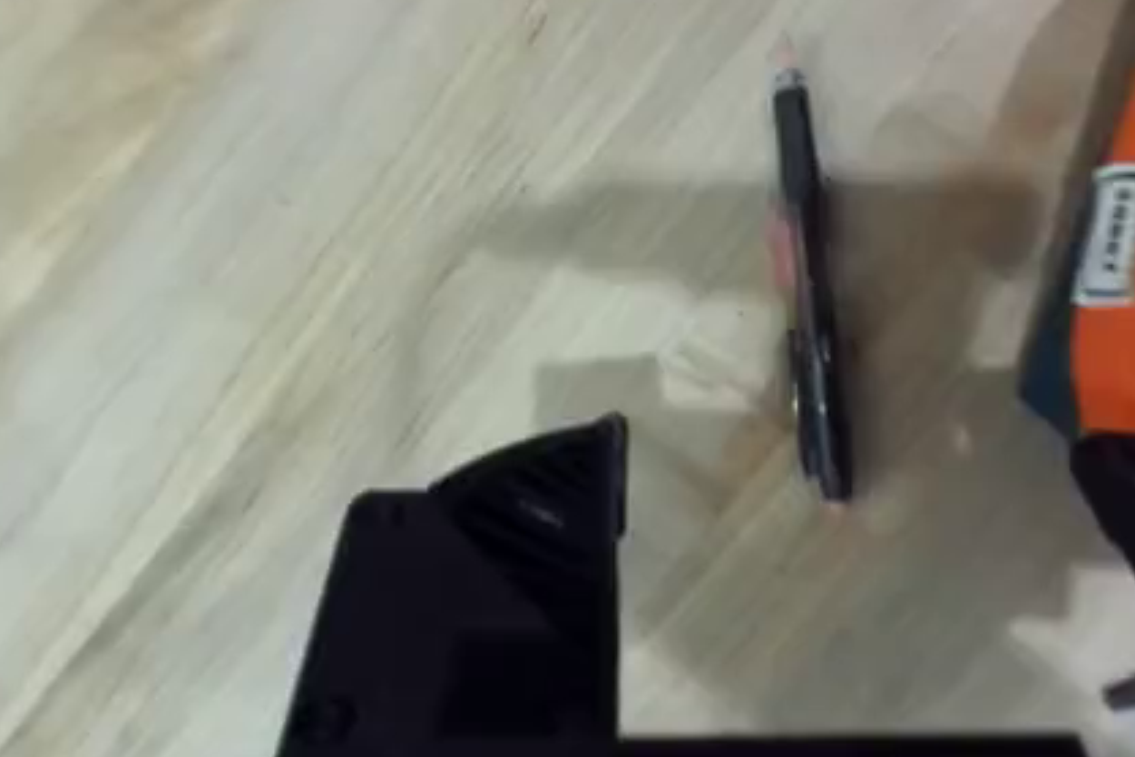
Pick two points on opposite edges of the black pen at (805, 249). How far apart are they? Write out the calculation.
Real span ≈ 13.8 cm
Endpoints: (789, 66), (827, 500)
Span in pixels = sqrt((827 - 789)^2 + (500 - 66)^2) = 436 px
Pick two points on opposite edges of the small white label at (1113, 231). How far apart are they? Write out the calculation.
Real span ≈ 3.9 cm
Endpoints: (1101, 307), (1124, 165)
Span in pixels = sqrt((1124 - 1101)^2 + (307 - 165)^2) = 144 px
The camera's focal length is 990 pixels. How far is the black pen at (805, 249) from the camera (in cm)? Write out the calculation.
Depth = focal length * real span / span in pixels = 990 * 13.8 / 436 = 31.3 cm
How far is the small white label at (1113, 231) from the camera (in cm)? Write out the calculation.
Depth = focal length * real span / span in pixels = 990 * 3.9 / 144 = 26.8 cm
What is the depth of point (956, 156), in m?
0.310
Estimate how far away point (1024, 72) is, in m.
0.307
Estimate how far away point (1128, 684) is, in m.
0.309
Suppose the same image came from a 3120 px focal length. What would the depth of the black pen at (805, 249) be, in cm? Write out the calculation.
Depth = focal length * real span / span in pixels = 3120 * 13.8 / 436 = 98.8 cm
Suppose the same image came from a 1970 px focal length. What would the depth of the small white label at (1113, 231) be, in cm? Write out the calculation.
Depth = focal length * real span / span in pixels = 1970 * 3.9 / 144 = 53.4 cm
